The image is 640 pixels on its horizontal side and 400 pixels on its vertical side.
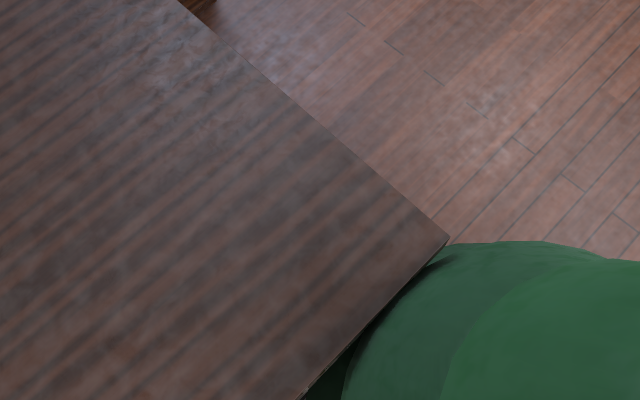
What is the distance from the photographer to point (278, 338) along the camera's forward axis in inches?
35.38

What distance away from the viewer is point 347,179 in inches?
39.32

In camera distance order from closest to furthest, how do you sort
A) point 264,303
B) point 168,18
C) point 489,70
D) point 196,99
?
point 264,303 → point 196,99 → point 168,18 → point 489,70

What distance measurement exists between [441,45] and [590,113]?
2.285ft

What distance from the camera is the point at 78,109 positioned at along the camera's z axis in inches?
43.27

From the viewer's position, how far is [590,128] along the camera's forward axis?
2093 mm

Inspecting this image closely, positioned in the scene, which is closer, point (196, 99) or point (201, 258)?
point (201, 258)

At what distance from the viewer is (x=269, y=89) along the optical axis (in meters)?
1.085

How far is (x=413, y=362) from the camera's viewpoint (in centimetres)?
74.8

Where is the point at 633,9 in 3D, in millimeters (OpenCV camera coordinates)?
(1423, -865, 2287)

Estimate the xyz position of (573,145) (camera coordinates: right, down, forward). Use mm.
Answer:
(1042, -224, 2071)

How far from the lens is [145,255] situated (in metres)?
0.970

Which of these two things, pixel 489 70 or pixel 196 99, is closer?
pixel 196 99

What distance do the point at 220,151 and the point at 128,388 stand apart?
477 mm

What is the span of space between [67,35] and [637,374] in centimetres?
125.9

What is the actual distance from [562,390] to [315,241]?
584mm

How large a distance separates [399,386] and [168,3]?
0.984 metres

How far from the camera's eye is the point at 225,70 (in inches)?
43.70

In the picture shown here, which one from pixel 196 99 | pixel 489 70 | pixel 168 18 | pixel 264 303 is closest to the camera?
pixel 264 303

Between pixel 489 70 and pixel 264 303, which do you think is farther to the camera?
pixel 489 70

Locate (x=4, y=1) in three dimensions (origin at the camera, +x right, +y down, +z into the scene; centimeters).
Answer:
(-76.7, -48.2, 122.4)

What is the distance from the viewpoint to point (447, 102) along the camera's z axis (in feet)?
7.153

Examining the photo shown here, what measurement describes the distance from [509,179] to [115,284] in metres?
1.600
